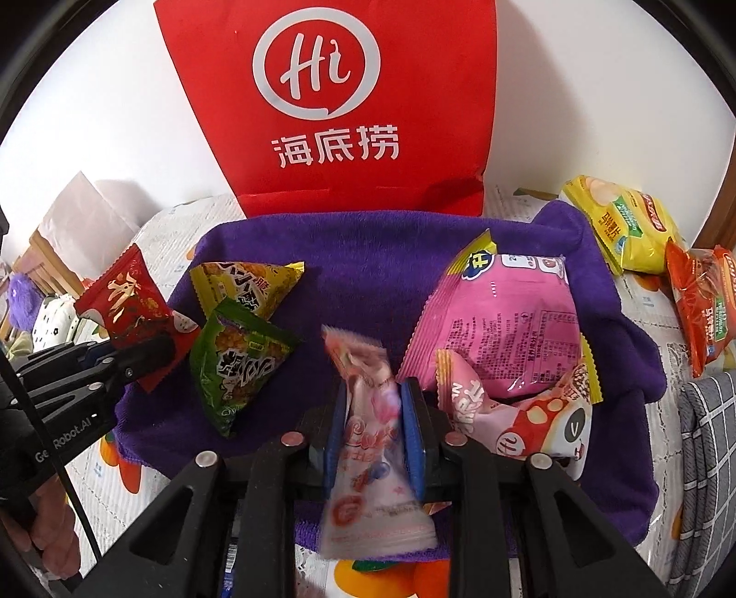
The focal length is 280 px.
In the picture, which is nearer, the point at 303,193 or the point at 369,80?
the point at 369,80

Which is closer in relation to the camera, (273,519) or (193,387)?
(273,519)

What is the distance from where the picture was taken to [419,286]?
19.8cm

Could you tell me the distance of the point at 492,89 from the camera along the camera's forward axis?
0.403 ft

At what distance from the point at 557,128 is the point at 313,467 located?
358 mm

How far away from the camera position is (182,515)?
0.04 meters

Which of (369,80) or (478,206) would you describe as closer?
(369,80)

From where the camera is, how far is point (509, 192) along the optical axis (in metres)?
0.28

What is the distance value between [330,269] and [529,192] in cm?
25.1

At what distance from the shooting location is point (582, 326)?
0.503 ft

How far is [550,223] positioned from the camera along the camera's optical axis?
193 millimetres

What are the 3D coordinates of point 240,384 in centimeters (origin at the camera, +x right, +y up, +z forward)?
(-7.4, -4.0, 14.1)

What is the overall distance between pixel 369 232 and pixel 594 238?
18.0cm

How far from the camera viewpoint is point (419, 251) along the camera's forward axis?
20.7 centimetres

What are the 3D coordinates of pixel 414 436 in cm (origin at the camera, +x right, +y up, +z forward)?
(1.2, -3.6, 7.6)

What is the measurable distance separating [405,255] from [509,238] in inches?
3.17

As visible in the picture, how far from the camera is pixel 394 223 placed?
203mm
